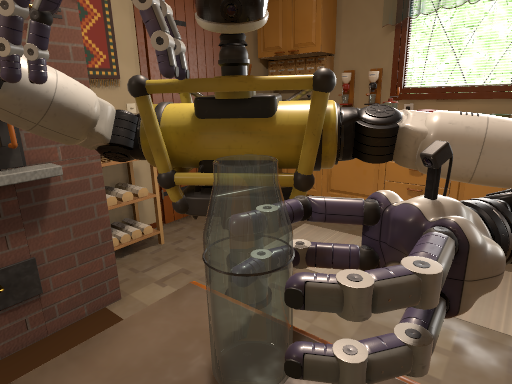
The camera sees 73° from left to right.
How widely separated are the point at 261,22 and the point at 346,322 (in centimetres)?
150.4

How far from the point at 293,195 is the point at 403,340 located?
0.591 m

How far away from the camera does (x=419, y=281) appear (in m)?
0.236

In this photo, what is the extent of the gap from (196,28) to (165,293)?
2.312 meters

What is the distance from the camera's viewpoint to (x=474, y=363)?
147.1 centimetres

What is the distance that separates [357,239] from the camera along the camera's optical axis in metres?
2.733

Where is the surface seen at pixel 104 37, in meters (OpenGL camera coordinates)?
(-1.091, 1.112, -2.473)

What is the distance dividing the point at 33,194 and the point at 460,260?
5.693ft

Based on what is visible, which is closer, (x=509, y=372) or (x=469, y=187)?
(x=509, y=372)

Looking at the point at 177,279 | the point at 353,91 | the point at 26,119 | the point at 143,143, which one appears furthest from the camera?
the point at 353,91

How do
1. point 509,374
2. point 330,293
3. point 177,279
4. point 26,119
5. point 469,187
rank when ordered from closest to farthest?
point 330,293
point 26,119
point 509,374
point 177,279
point 469,187

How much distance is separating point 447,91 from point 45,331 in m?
3.422

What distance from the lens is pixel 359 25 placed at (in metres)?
3.375

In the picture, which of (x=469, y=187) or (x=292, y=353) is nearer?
(x=292, y=353)

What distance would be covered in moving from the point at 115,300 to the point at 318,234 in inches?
63.44

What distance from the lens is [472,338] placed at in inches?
63.75

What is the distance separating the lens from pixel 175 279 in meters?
2.211

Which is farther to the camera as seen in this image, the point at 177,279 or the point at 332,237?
the point at 332,237

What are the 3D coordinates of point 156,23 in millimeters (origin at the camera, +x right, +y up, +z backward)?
(-131, 222, -453)

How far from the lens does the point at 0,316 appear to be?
153.3 centimetres

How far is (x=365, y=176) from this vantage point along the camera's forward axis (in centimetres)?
306.5

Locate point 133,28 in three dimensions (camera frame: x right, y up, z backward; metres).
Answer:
(-0.947, 1.264, -2.655)

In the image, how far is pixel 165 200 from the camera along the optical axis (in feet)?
10.160
